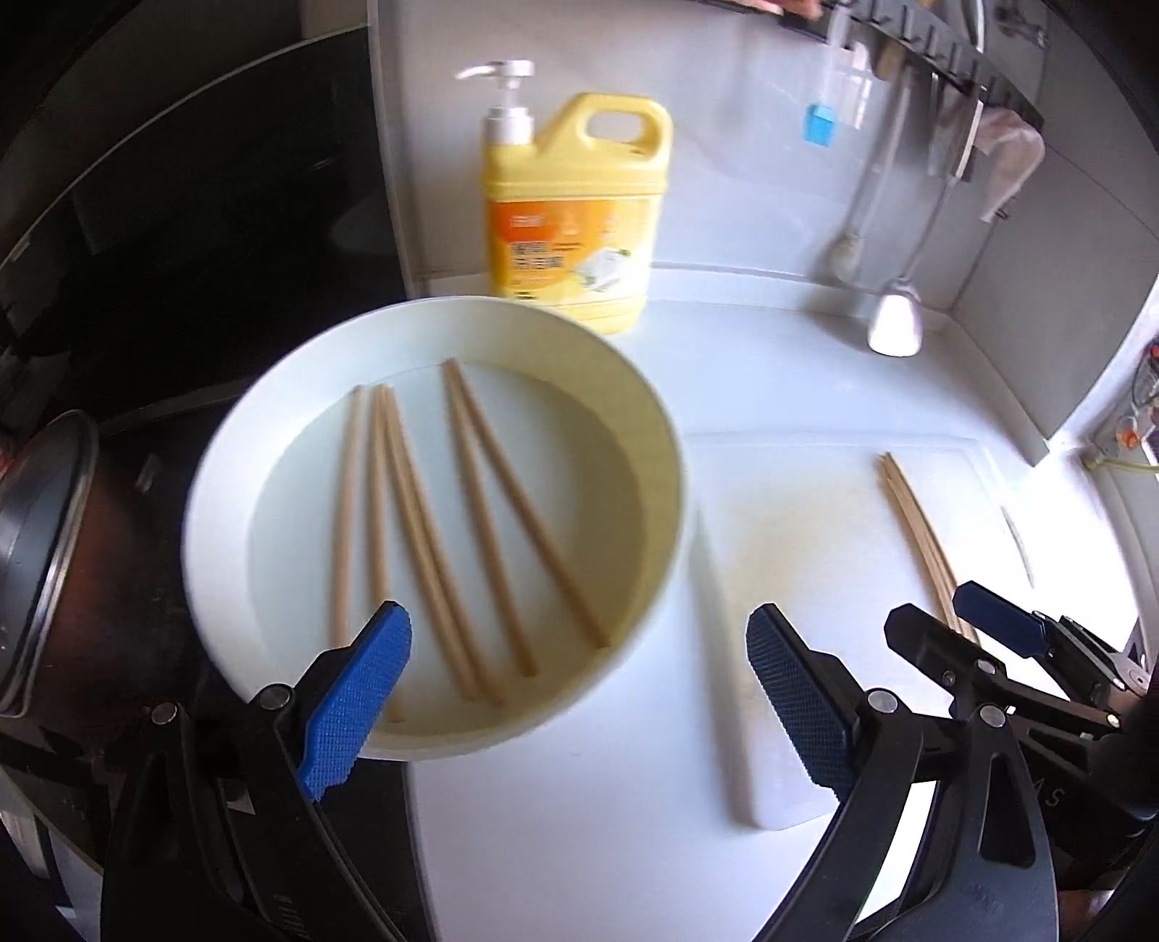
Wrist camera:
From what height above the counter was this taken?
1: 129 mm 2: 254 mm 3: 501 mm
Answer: 2: 254 mm
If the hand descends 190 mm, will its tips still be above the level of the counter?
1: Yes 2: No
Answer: 2: No
